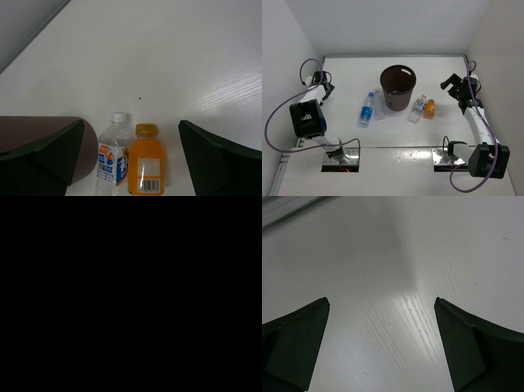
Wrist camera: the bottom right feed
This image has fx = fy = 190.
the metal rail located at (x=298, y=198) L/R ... left
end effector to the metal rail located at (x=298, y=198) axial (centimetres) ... 11.2
